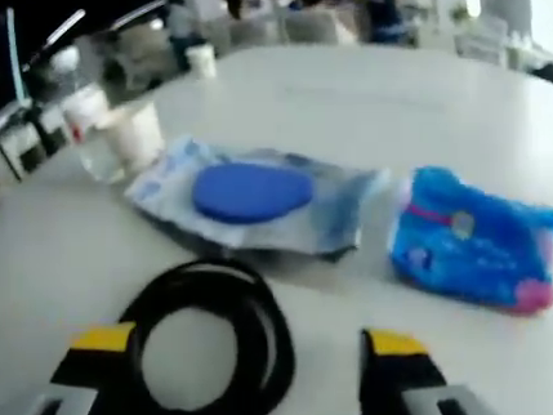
Range to the surface at (168, 316)? I need it in cm. -> around 15 centimeters
Guess how far the surface at (97, 389) is from the lens. I need it in cm. -> around 5 centimeters
which one is more distant the surface at (92, 53) or the surface at (310, 25) -> the surface at (92, 53)
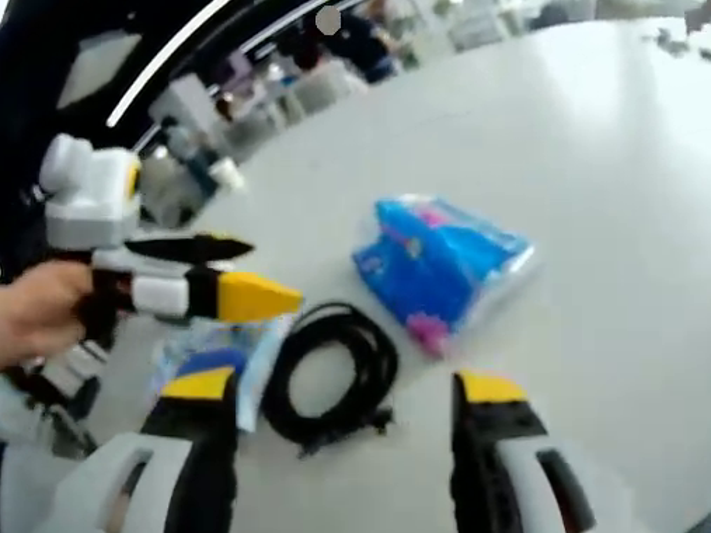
Range to the surface at (254, 457)? I need it in cm. -> around 18 centimeters
Guess how far the surface at (436, 115) is from the lens. I need it in cm. -> around 46 centimeters
which one is more distant the surface at (253, 98) or the surface at (232, 352) -> the surface at (253, 98)
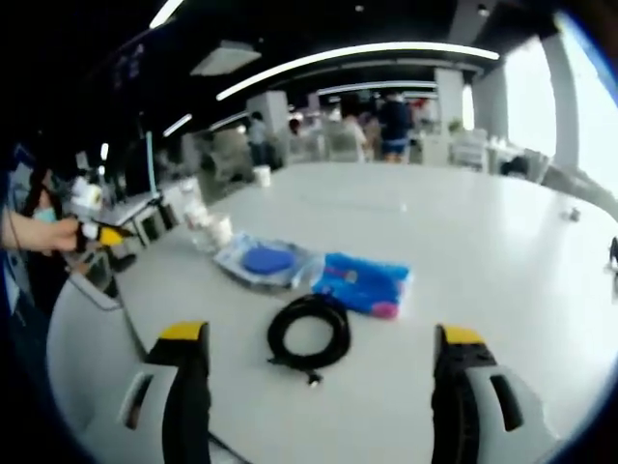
Range to the surface at (344, 197)? I need it in cm. -> around 63 centimeters
Guess how far the surface at (161, 138) is from the lens. I need it in cm. -> around 316 centimeters
which one is more distant the surface at (175, 358) or the surface at (440, 92) -> the surface at (440, 92)
